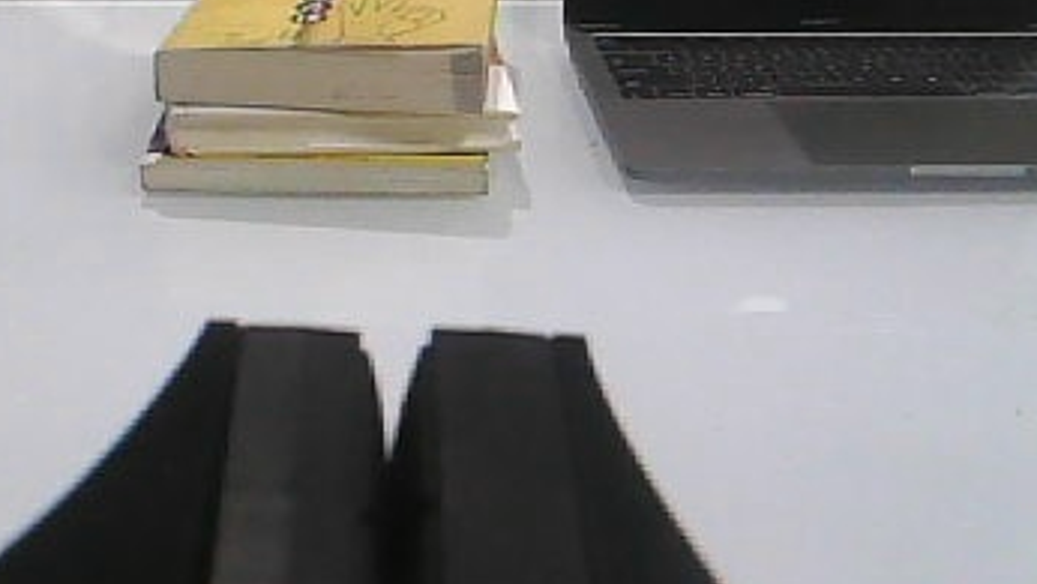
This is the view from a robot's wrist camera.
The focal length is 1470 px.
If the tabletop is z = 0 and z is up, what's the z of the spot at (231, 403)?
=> Around 0.212 m.
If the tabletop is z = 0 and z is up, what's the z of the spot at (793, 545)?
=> Around 0.000 m.
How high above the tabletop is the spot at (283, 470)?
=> Around 0.212 m.
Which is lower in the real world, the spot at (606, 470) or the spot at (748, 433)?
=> The spot at (748, 433).
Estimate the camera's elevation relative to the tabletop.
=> Around 0.268 m.
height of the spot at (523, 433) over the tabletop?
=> Around 0.213 m.
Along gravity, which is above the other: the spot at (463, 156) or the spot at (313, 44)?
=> The spot at (313, 44).
